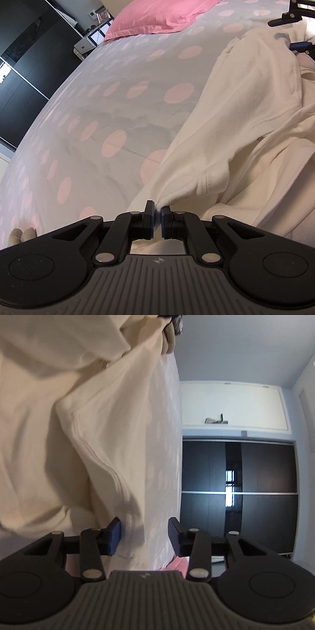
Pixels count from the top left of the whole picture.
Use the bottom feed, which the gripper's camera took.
**Range to the dark wardrobe at (239, 494)? Roughly is fine. Use a full sentence.**
In camera coordinates, the dark wardrobe at (239, 494) has a depth of 8 feet.

**Where along the depth axis is the point at (175, 495), counting from the camera? Roughly is fine. Use a full sentence.**
From the viewpoint of this photo, the point at (175, 495) is 4 feet away.

**how far away is the point at (196, 420) from the camera in this shot
Roughly is fine. Use a full sentence.**
The point at (196, 420) is at a depth of 9 feet.

**How much is the distance from the dark wardrobe at (239, 494) to the point at (196, 420)? Roughly is fine. Use a full sentence.**
In the real scene, the dark wardrobe at (239, 494) and the point at (196, 420) are separated by 4 feet, point to point.

**Guess how far the point at (208, 519) is from the lens. Roughly is fine. Use a full sentence.**
The point at (208, 519) has a depth from the camera of 8 feet.

**Need the farther of the point at (86, 582) and the point at (221, 510) from the camera. Use a full sentence.**
Of the two, the point at (86, 582) and the point at (221, 510), the farther is the point at (221, 510).

**Give me the depth of the point at (245, 506). Roughly is fine. Use a full sentence.**
In camera coordinates, the point at (245, 506) has a depth of 8 feet.

